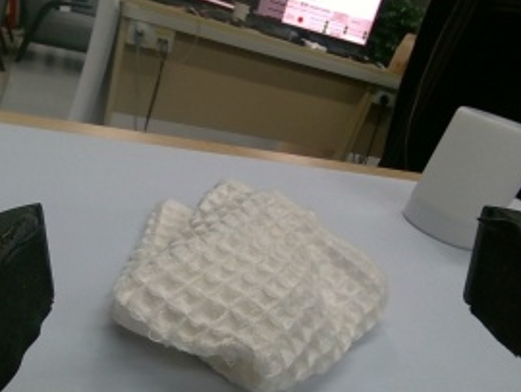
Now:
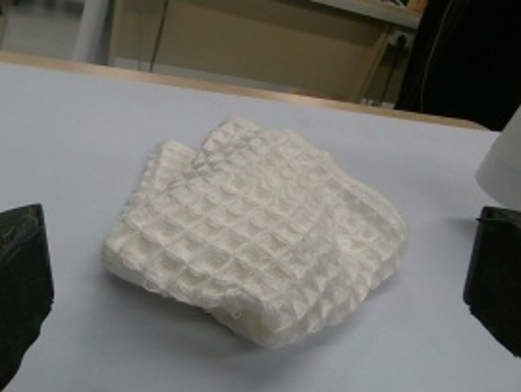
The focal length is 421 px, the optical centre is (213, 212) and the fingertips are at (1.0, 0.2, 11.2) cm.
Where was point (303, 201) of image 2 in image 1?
[291, 258]
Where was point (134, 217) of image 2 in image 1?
[139, 273]
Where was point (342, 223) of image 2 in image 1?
[327, 278]
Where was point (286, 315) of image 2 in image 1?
[276, 363]
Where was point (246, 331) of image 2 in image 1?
[239, 378]
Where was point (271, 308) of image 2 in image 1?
[261, 356]
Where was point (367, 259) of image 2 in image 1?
[350, 312]
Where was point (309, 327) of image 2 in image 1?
[297, 374]
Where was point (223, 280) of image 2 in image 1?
[219, 330]
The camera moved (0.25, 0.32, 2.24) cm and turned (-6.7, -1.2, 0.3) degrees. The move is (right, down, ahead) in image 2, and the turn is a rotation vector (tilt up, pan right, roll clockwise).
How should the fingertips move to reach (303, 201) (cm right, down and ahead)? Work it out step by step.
In image 1: (291, 258)
Lens distortion: small
Corrected for the turn = (291, 258) rotated by (6.7, 1.2, -0.3) degrees = (300, 208)
Parallax in y = 208 − 201 = 7 px, too small to triangulate
Depth by eye ≈ 20.2 cm
Right of the camera = (x − centre x) × depth / focal length = (303 − 213) × 20.2 / 421 = 4.3 cm
Down from the camera = (y − centre y) × depth / focal length = (201 − 212) × 20.2 / 421 = -0.5 cm
Offset = (right, down, depth) − fingertips = (4.3, -0.5, 20.2) − (1.0, 0.2, 11.2) = (3.3, -0.7, 9.0) cm
Between the fingers? no
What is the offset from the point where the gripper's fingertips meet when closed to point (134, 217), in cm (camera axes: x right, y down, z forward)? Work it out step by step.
In image 1: (139, 273)
Lens distortion: small
Corrected for the turn = (139, 273) rotated by (6.7, 1.2, -0.3) degrees = (149, 224)
Parallax in x = 149 − 134 = 15 px
Pixels from centre = 149 − 213 = -64 px
Depth = (focal length × move right − pixels from centre × move ahead) / parallax = (421 × 0.25 − (-64) × 2.24) / 15 = (105.25 − (-143.36)) / 15 = 248.61 / 15 = 16.6 cm
Right of the camera = (x − centre x) × depth / focal length = (134 − 213) × 16.6 / 421 = -3.1 cm
Down from the camera = (y − centre y) × depth / focal length = (217 − 212) × 16.6 / 421 = 0.2 cm
Offset = (right, down, depth) − fingertips = (-3.1, 0.2, 16.6) − (1.0, 0.2, 11.2) = (-4.1, 0.0, 5.4) cm
Between the fingers? no
